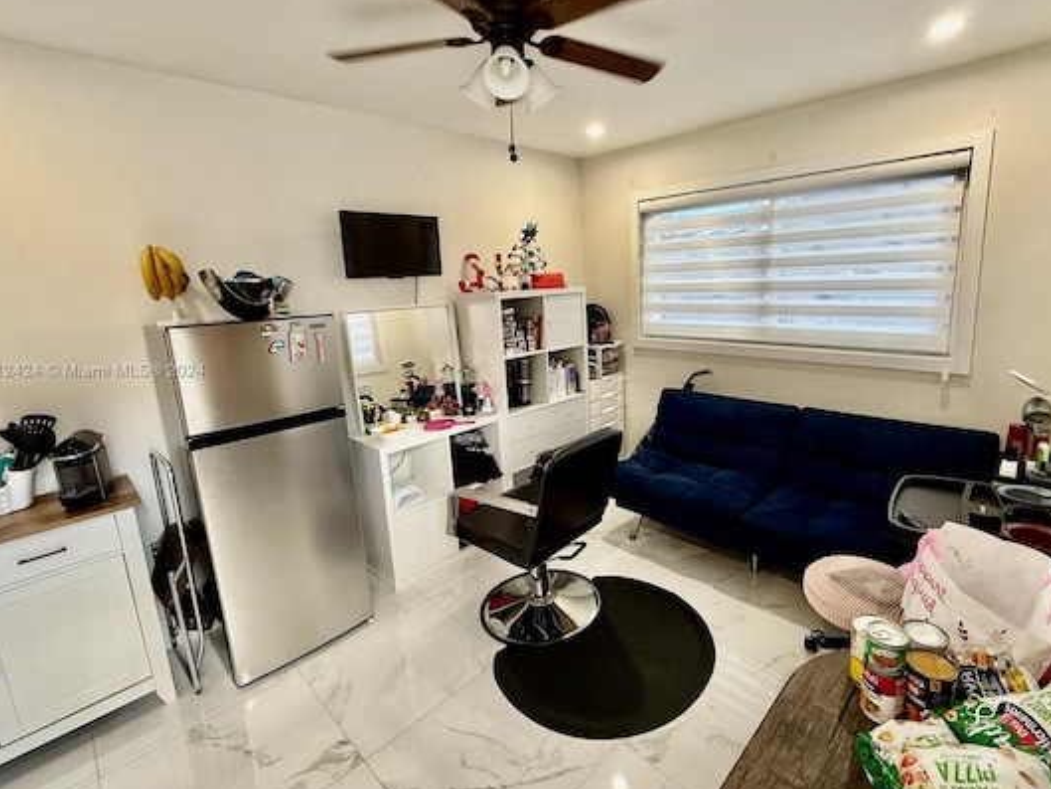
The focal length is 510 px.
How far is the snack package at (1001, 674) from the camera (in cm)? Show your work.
Opposite edges: (957, 691), (1036, 682)
Actual size ≈ 13.2 cm
Size in the image = √((1036 - 957)² + (691 - 682)²) = 80 px
Distance from the camera = focal length · actual size / size in the image = 510 · 13.2 / 80 = 84.2 cm
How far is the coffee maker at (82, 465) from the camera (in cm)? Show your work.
Opposite edges: (74, 431), (90, 507)
Actual size ≈ 27.7 cm
Size in the image = √((90 - 74)² + (507 - 431)²) = 78 px
Distance from the camera = focal length · actual size / size in the image = 510 · 27.7 / 78 = 181.1 cm
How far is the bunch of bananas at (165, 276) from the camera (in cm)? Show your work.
Opposite edges: (156, 245), (156, 301)
Actual size ≈ 22.0 cm
Size in the image = 301 - 245 = 56 px
Distance from the camera = focal length · actual size / size in the image = 510 · 22.0 / 56 = 200.4 cm
